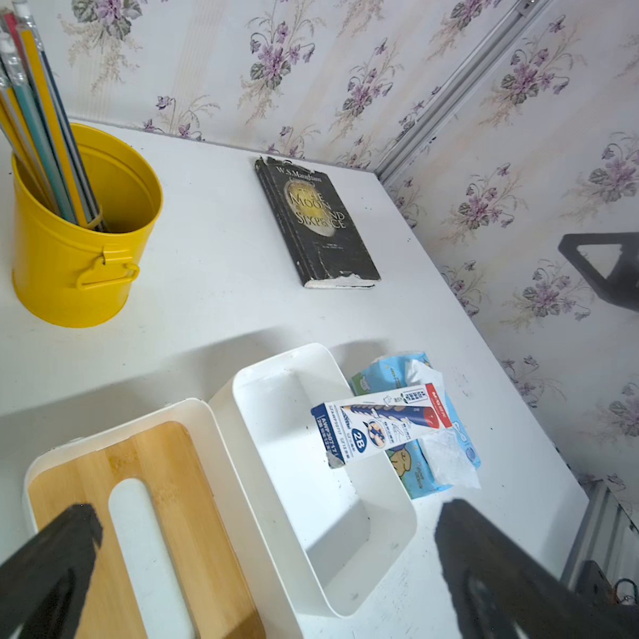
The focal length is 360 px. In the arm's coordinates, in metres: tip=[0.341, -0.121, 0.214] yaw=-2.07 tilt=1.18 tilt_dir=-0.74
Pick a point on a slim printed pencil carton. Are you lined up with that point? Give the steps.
Slim printed pencil carton: pixel (384, 424)
Where the gripper would land if it went straight down: (118, 570)
Error right in the picture ~ 0.196 m
Error up in the picture ~ 0.107 m
Picture right, in the arm's axes = (cos(yaw), sin(yaw)) = (cos(-2.07), sin(-2.07)) = (-0.479, -0.878)
Picture up, in the arm's axes = (-sin(yaw), cos(yaw)) = (0.878, -0.479)
Move = error right * picture right + error up * picture up = 0.196 * (-0.479, -0.878) + 0.107 * (0.878, -0.479) = (0.000, -0.223) m
Goal = tip + move = (0.341, -0.121) + (0.000, -0.223) = (0.341, -0.344) m
Distance to move = sqrt(0.000**2 + (-0.223)**2) = 0.223 m
Lined up (within 0.02 m)? 0.223 >= 0.02, so no
